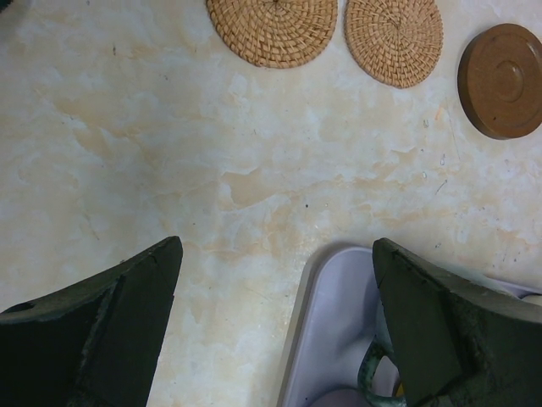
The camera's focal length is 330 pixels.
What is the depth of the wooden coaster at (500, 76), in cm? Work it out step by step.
Real size ~ 10.7 cm
Edges: (499, 25), (499, 138)
Size in pixels = 138 - 25 = 113 px
Distance from the camera = focal length * real size / size in pixels = 330 * 10.7 / 113 = 31.2 cm
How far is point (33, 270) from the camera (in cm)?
22.0
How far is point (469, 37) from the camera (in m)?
0.313
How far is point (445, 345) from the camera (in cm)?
8.4
